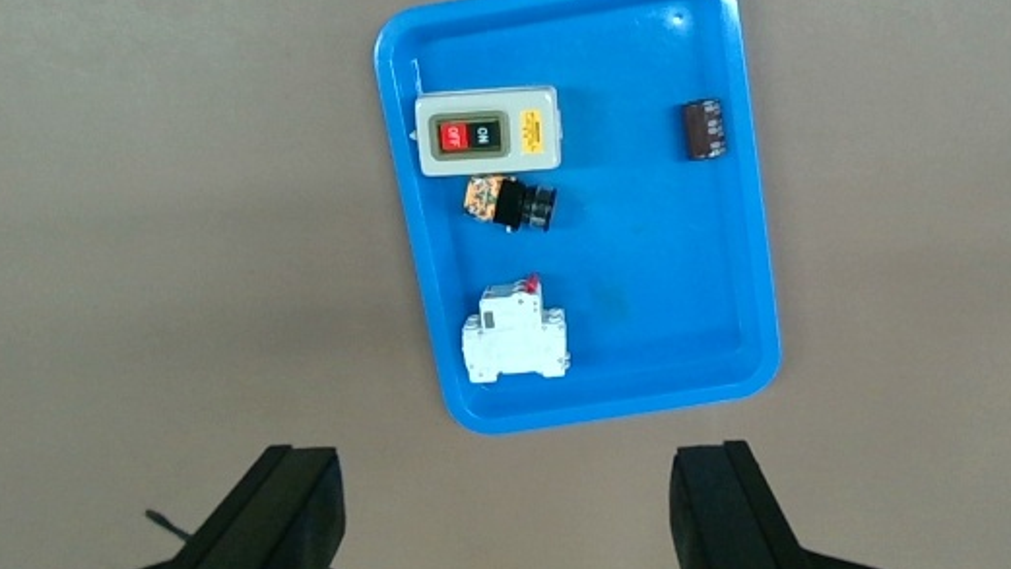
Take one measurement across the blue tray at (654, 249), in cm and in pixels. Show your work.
Actual size ≈ 26.1 cm
Edge pixels: (410, 229), (758, 171)
Apparent size = √((758 − 410)² + (229 − 171)²) = 353 px
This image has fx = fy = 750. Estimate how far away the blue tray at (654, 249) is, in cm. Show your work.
Depth = focal length × actual size / apparent size = 750 × 26.1 / 353 = 55.5 cm
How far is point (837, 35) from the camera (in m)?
0.560
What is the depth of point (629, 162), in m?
0.580
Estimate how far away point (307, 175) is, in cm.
59.0
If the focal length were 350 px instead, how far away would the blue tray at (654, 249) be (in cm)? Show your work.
Depth = focal length × actual size / apparent size = 350 × 26.1 / 353 = 25.9 cm
